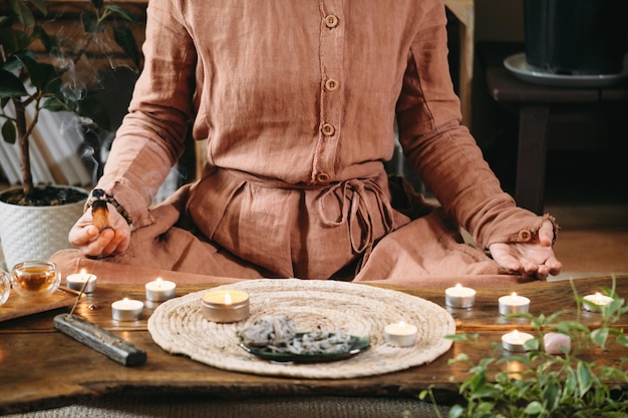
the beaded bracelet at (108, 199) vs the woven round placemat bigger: woven round placemat
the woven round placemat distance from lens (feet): 6
